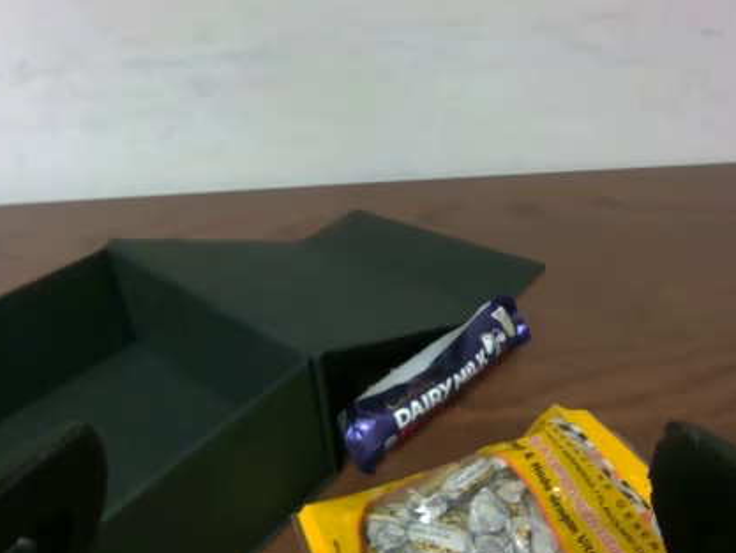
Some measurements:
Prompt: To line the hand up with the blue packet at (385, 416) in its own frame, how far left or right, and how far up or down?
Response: Right: 0.7 cm; down: 12.7 cm.

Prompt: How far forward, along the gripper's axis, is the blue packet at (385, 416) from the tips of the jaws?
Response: ~16.4 cm.

